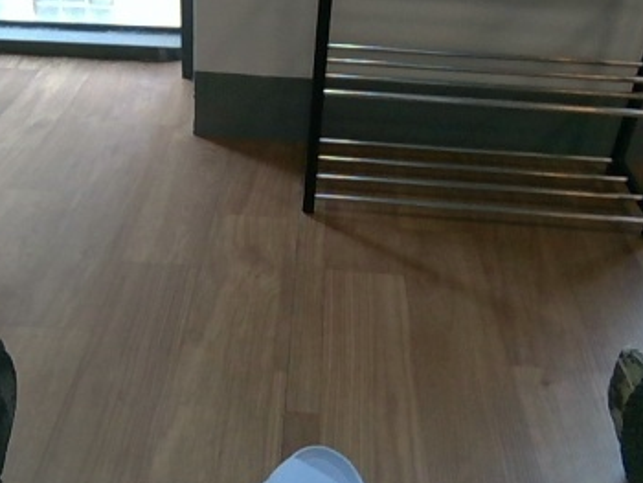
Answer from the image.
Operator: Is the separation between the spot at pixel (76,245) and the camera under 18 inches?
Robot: No
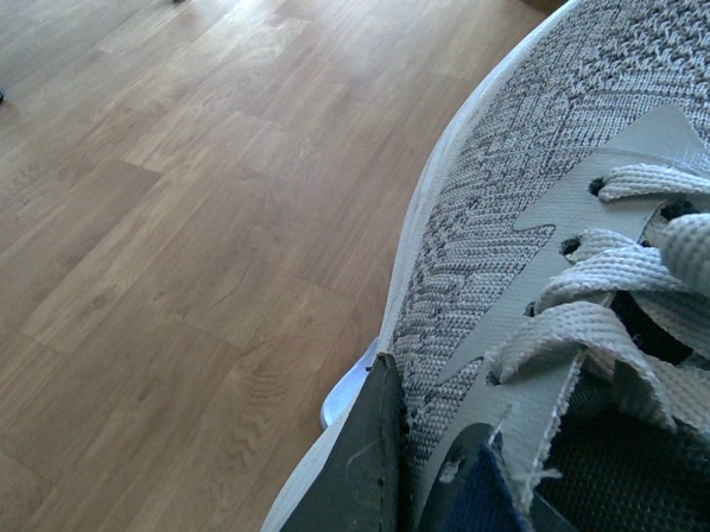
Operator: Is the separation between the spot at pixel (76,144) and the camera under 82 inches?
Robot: Yes
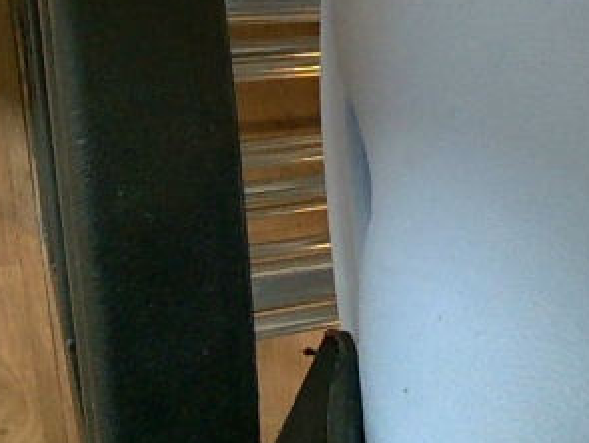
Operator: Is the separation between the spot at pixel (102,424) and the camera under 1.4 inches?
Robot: No
